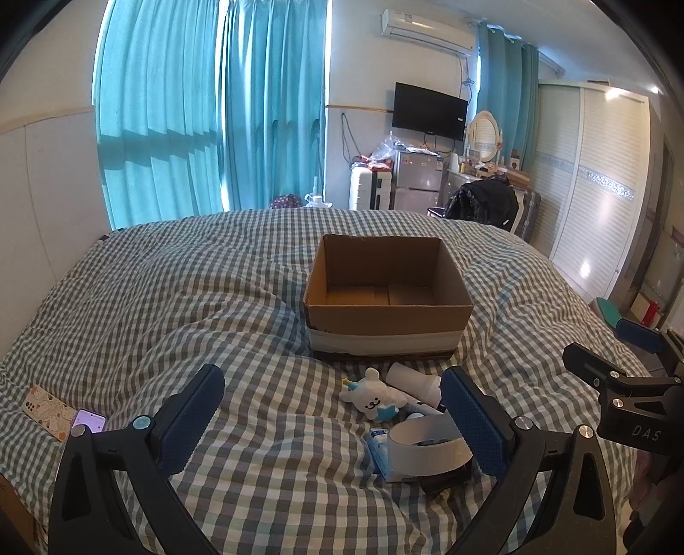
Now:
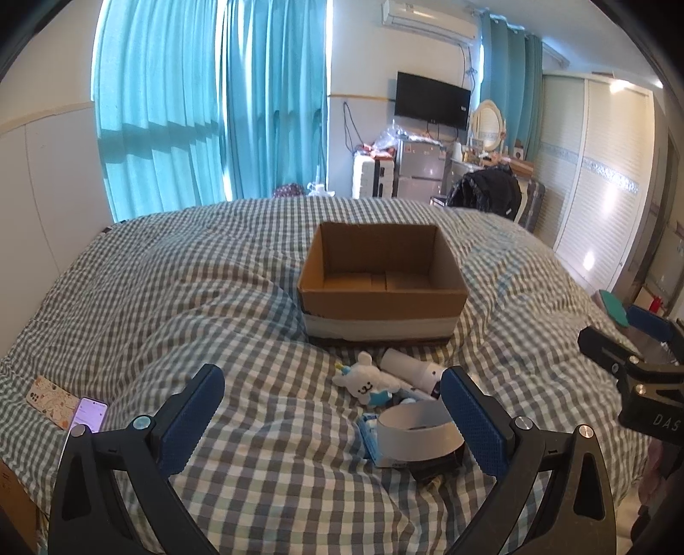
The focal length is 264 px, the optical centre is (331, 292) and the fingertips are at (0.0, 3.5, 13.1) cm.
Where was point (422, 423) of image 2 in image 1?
[430, 437]
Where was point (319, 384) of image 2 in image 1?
[326, 400]
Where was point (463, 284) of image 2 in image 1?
[468, 298]
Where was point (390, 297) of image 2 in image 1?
[394, 312]
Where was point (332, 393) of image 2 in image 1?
[339, 409]
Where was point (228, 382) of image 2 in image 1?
[236, 399]
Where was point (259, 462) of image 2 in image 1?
[272, 481]
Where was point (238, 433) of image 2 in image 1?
[248, 452]
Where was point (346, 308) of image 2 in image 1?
[352, 323]
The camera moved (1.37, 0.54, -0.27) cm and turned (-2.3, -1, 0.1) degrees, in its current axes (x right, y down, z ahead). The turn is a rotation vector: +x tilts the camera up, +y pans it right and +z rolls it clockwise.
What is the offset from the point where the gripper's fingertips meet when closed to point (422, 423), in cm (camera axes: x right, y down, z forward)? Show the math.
Match in image 1: (430, 437)
Lens distortion: too large to triangulate
Depth by eye: about 20.7 cm
Right of the camera: about 8.2 cm
Down from the camera: about 11.8 cm
Offset = (right, down, depth) - fingertips = (8.2, 11.8, 20.7) - (0.0, 3.5, 13.1) = (8.2, 8.3, 7.6) cm
Is that point where the fingertips would close? no
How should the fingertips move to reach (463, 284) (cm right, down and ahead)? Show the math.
Match in image 1: (468, 298)
Lens distortion: too large to triangulate
Depth by eye: about 31.6 cm
Right of the camera: about 17.4 cm
Down from the camera: about -1.0 cm
Offset = (right, down, depth) - fingertips = (17.4, -1.0, 31.6) - (0.0, 3.5, 13.1) = (17.4, -4.5, 18.5) cm
Is that point where the fingertips would close? no
